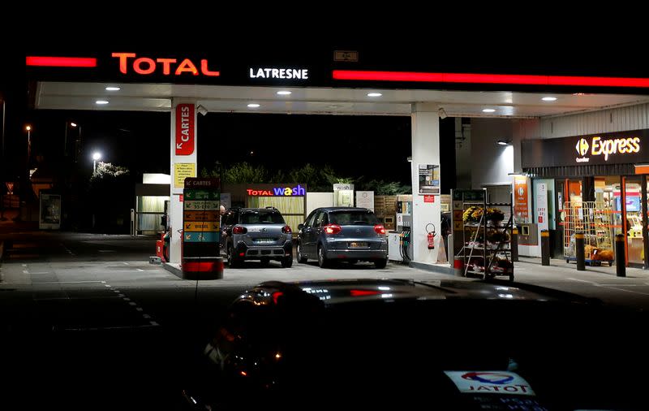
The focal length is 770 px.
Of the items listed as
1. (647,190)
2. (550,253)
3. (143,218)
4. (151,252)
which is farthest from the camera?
(143,218)

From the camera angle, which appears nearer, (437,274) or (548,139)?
(437,274)

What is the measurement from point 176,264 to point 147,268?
1.36 m

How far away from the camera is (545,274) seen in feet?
65.4

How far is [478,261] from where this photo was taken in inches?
738

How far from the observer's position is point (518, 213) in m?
26.3

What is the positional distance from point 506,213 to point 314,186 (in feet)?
71.9

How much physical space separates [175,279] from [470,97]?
9.47 meters

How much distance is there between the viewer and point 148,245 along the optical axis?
37.2 metres

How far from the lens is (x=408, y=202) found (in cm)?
2311

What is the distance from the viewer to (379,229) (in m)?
21.9

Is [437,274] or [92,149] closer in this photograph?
[437,274]

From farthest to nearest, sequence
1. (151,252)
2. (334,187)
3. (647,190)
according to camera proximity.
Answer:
1. (334,187)
2. (151,252)
3. (647,190)

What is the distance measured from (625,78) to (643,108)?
92.6 inches

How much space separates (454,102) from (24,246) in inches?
880

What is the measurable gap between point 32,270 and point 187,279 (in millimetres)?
5795

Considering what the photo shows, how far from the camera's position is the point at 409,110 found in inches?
952

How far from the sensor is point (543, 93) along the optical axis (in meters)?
19.9

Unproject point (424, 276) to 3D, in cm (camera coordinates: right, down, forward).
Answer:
(253, 179, 1938)

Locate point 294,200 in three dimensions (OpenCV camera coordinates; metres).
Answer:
(-1.67, -0.30, 43.28)

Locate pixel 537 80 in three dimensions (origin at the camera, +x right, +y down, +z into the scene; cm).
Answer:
(542, -317, 1955)

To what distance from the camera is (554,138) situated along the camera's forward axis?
24984 millimetres

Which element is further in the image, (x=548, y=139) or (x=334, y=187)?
(x=334, y=187)
